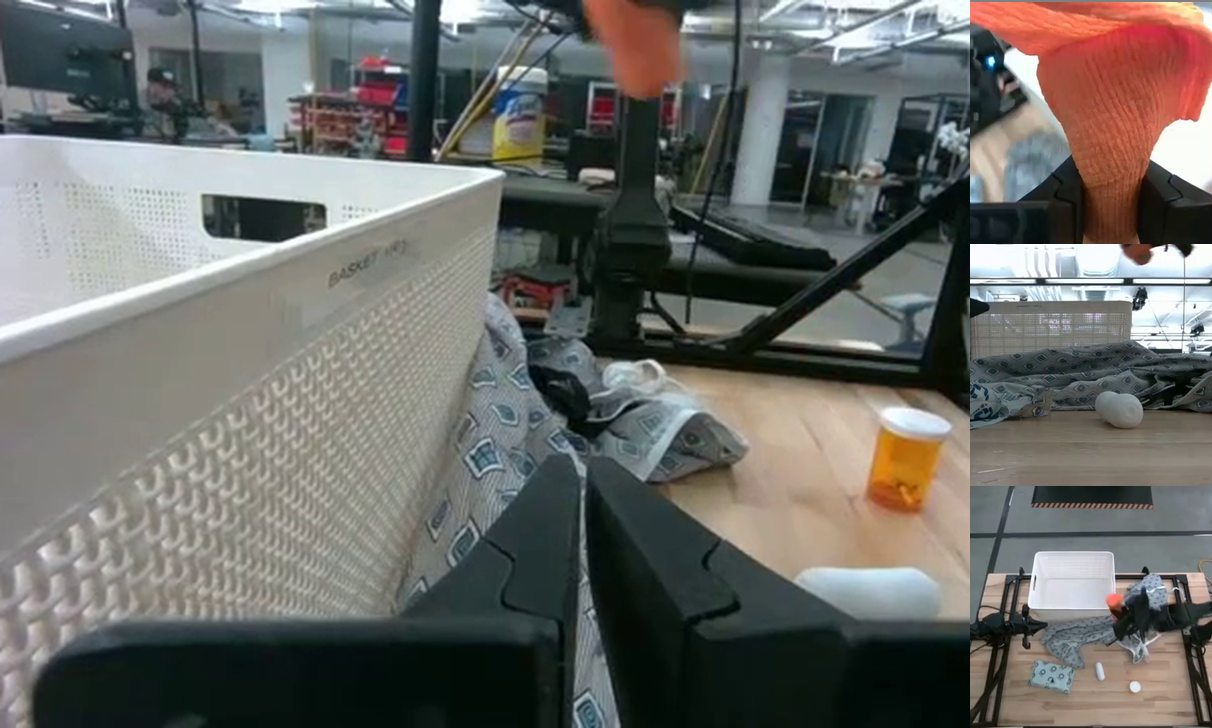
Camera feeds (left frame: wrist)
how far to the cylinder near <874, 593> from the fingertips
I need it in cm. Around 31 cm.
